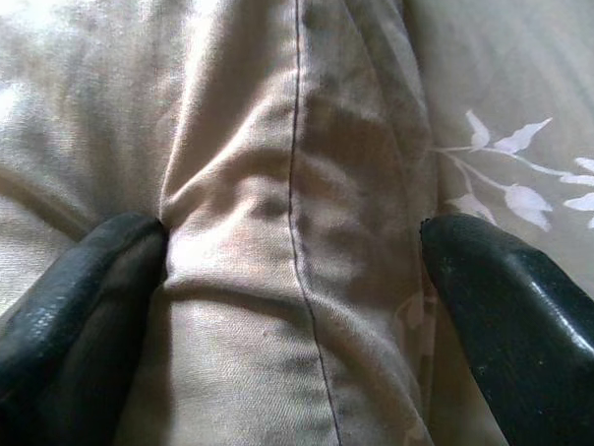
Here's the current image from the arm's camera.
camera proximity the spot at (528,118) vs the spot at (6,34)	spot at (6,34)
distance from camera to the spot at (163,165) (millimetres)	99
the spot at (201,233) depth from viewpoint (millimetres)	89
